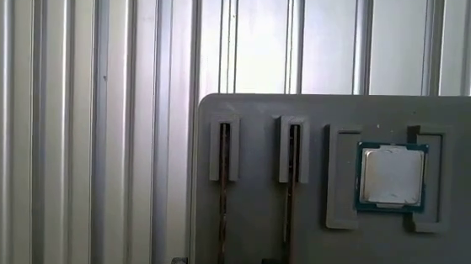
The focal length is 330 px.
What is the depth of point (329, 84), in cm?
19.4
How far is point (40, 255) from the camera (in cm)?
21.3
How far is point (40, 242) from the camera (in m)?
0.21
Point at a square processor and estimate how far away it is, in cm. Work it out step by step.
Pixel: (391, 170)
Opposite edges: (357, 175), (424, 179)
Size in the image = sqrt((424 - 357)^2 + (179 - 175)^2) = 67 px
True size: about 3.5 cm
Distance = focal length * true size / size in the image = 330 * 3.5 / 67 = 17.2 cm
